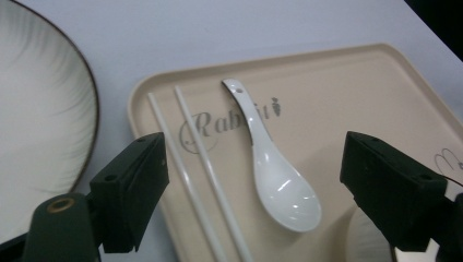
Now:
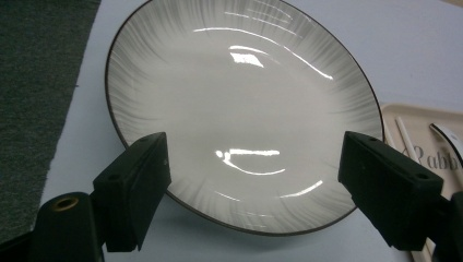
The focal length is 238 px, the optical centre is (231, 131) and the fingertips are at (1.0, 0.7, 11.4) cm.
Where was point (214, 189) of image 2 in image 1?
out of view
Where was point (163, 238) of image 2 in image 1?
out of view
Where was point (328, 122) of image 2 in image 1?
[53, 128]
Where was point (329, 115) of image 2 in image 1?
[55, 116]
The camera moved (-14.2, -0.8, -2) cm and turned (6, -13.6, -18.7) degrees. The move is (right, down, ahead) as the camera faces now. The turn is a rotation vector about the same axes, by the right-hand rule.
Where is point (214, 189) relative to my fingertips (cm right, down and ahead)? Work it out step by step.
In image 1: out of view, so can't triangulate
Depth ~ 14.4 cm
Right of the camera = (x - centre x) * depth / focal length = (214 - 231) * 14.4 / 238 = -1.0 cm
Down from the camera = (y - centre y) * depth / focal length = (189 - 131) * 14.4 / 238 = 3.5 cm
Offset = (right, down, depth) - fingertips = (-1.0, 3.5, 14.4) - (1.0, 0.7, 11.4) = (-2.0, 2.8, 3.0) cm
Would closing now pinch that exact spot? no
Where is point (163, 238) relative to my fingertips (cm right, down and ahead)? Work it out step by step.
In image 1: out of view, so can't triangulate
Depth ~ 12.5 cm
Right of the camera = (x - centre x) * depth / focal length = (163 - 231) * 12.5 / 238 = -3.6 cm
Down from the camera = (y - centre y) * depth / focal length = (238 - 131) * 12.5 / 238 = 5.6 cm
Offset = (right, down, depth) - fingertips = (-3.6, 5.6, 12.5) - (1.0, 0.7, 11.4) = (-4.6, 4.9, 1.1) cm
Would closing now pinch that exact spot? no
